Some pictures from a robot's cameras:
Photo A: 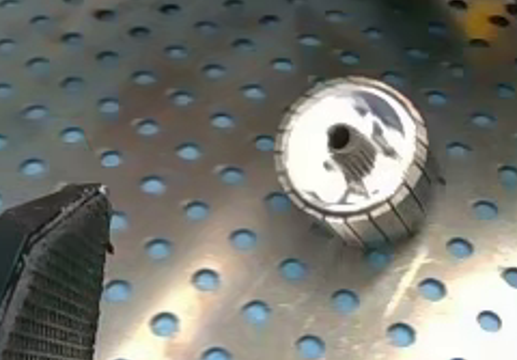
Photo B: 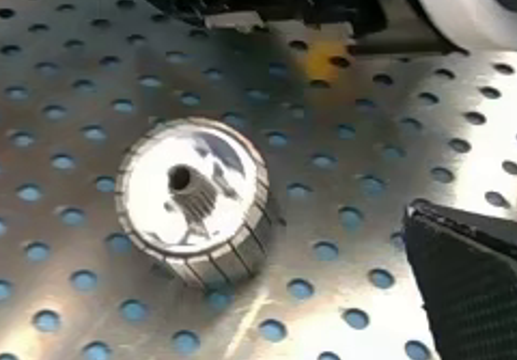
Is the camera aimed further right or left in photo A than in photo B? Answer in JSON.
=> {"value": "left"}
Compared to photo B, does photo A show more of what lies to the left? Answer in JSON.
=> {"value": "yes"}
